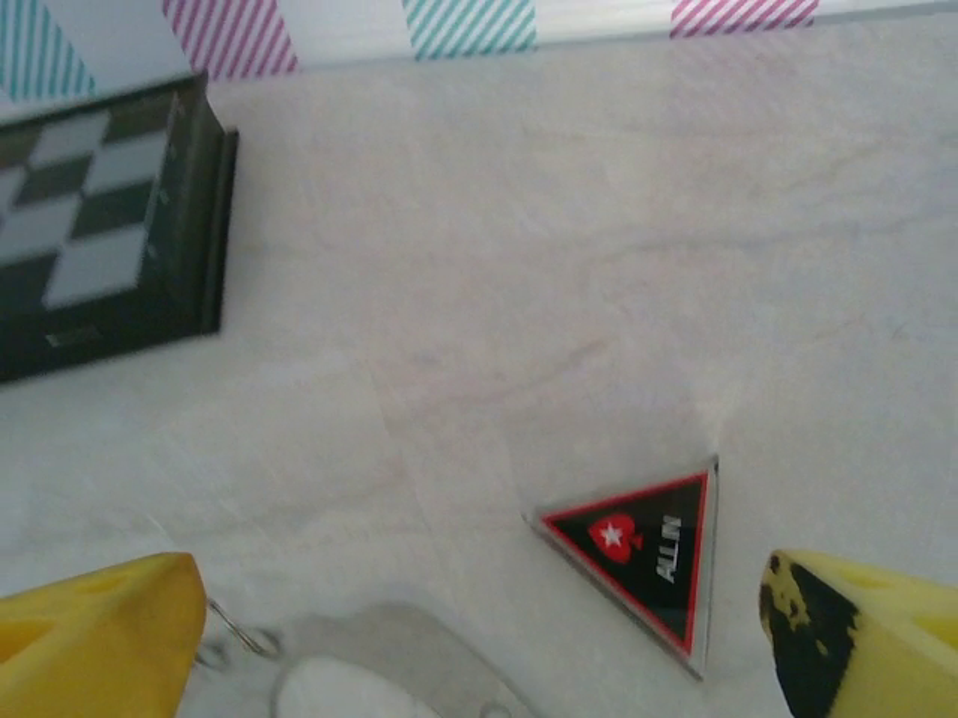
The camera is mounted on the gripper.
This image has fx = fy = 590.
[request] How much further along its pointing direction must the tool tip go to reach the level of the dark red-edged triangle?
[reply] about 73 mm
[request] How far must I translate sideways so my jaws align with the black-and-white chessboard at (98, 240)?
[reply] 177 mm to the left
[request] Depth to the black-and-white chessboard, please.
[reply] about 272 mm
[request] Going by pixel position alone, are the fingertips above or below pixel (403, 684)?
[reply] above
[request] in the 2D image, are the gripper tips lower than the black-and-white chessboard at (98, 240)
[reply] yes
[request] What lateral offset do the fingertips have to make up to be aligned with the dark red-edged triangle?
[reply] 53 mm to the right
